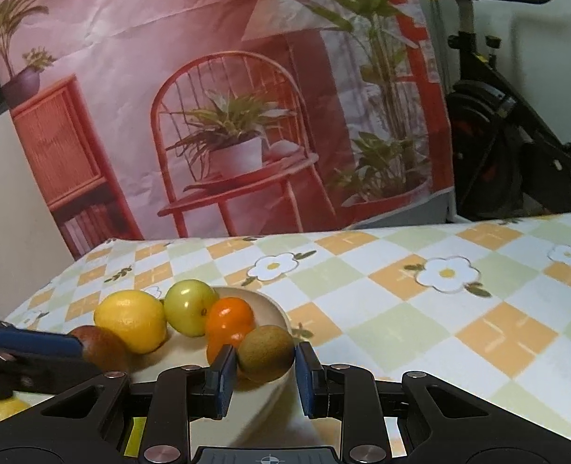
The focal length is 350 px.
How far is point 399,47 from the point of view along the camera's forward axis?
94.6cm

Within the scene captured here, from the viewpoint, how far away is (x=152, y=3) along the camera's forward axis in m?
0.707

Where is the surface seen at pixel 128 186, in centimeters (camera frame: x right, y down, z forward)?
(-39.9, -12.5, 83.3)

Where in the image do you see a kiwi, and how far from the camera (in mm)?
(267, 353), 139 mm

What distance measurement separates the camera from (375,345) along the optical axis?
0.739 ft

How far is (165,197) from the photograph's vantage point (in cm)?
88.0

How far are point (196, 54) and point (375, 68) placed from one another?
1.689ft

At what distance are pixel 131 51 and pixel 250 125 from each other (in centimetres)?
37.4

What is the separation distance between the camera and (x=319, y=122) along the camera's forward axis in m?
0.952

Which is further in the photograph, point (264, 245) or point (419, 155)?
point (419, 155)

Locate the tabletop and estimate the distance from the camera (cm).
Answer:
[493, 298], 22.8 cm

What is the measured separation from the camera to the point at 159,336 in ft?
0.877

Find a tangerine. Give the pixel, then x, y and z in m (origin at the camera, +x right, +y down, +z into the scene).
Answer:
(230, 319), at (-0.040, 0.063, 0.248)

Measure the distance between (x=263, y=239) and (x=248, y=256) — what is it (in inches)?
1.70

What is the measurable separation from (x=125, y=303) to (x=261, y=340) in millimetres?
168

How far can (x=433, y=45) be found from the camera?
0.997 metres

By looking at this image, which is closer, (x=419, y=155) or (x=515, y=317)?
(x=515, y=317)

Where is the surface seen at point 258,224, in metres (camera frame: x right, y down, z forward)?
(-0.076, -0.022, 0.983)

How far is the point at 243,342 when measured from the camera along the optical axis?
5.73 inches
